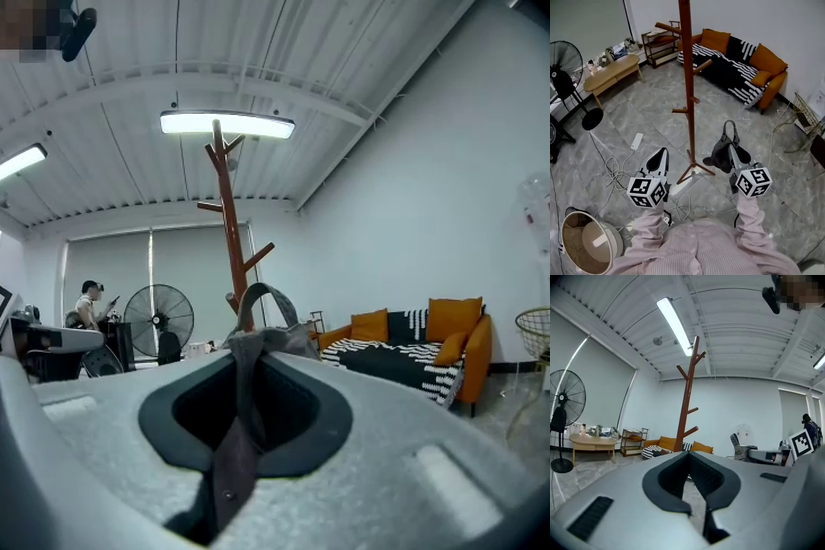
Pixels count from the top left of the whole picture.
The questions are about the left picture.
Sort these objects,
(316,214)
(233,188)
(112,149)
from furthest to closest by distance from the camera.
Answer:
(316,214), (233,188), (112,149)

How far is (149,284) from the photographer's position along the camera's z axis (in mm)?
2226

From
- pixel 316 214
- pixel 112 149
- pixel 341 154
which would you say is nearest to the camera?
pixel 112 149

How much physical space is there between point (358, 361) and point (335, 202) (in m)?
2.08

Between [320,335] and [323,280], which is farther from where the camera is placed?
[323,280]

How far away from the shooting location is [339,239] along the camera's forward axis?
2.42 meters

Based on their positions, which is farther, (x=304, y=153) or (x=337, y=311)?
(x=337, y=311)

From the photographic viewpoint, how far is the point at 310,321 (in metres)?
2.58

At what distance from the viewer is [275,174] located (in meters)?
2.33

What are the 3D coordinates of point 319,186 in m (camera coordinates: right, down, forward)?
(0.769, -1.464, 2.632)

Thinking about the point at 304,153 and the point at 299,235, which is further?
the point at 299,235

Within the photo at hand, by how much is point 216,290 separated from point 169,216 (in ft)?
4.71

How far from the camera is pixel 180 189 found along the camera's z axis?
2.13 metres

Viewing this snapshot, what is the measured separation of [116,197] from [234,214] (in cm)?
280.1

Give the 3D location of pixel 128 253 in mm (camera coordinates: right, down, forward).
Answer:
(-2360, -327, 2171)

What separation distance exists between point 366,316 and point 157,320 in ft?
7.97

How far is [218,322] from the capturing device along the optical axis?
2471 millimetres

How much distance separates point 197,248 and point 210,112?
203.1cm

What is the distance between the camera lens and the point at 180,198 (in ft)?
7.61

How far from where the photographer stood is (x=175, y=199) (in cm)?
230.9

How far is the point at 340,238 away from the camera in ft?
7.87

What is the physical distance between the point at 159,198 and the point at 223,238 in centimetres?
124.8

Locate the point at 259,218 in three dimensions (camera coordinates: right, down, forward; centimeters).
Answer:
(-25.7, -98.2, 288.8)
